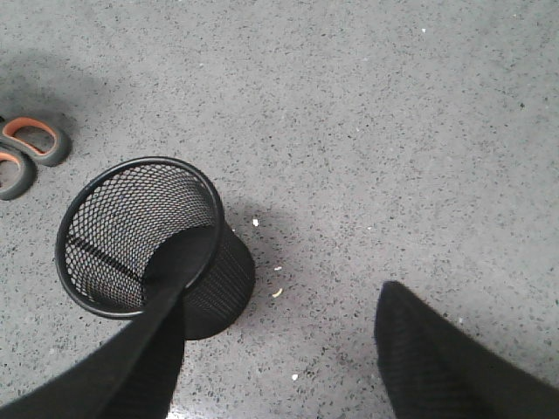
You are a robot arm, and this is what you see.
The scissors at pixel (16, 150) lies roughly 36.2 cm from the fingertips.
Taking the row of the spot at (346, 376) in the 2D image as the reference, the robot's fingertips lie above it.
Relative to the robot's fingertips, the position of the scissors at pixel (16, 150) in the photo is higher.
